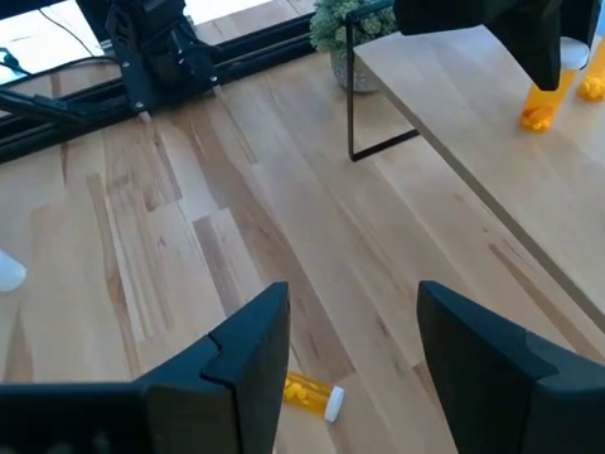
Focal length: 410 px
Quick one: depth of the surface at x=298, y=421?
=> 340 millimeters
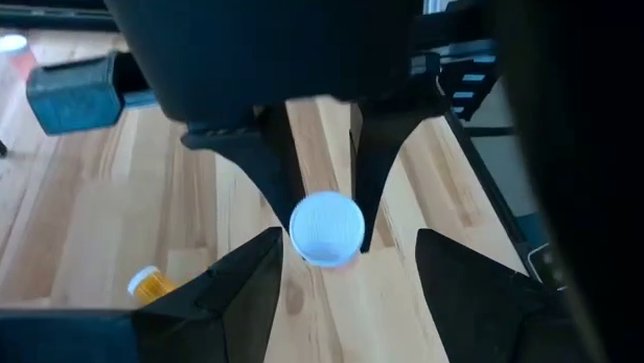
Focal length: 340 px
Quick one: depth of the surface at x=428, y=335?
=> 298 millimeters
